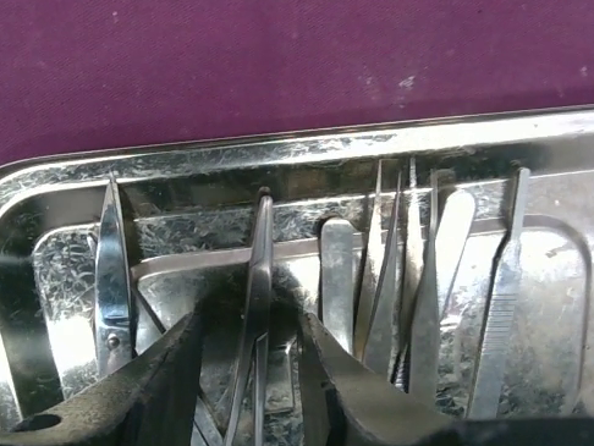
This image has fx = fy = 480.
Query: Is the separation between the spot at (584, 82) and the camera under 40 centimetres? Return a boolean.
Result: true
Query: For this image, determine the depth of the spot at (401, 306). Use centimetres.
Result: Somewhere near 16.0 centimetres.
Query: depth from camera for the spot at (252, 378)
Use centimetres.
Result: The depth is 15.8 centimetres.
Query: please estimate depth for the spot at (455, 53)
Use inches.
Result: It's 5.9 inches away.
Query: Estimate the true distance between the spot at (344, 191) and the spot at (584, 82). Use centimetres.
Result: About 8.6 centimetres, straight-line.
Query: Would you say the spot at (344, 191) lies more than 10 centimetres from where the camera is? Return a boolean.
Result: true
